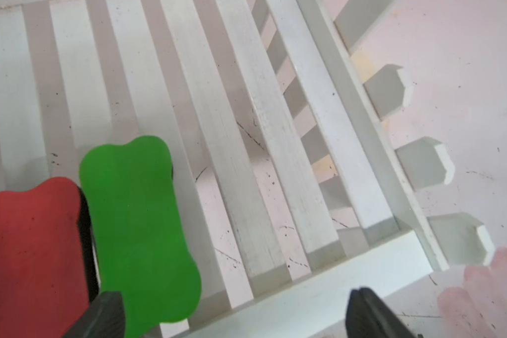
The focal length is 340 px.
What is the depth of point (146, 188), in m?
0.14
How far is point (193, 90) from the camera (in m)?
0.18
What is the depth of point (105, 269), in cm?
12.9
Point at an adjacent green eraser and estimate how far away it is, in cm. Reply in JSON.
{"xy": [147, 267], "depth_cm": 13.1}
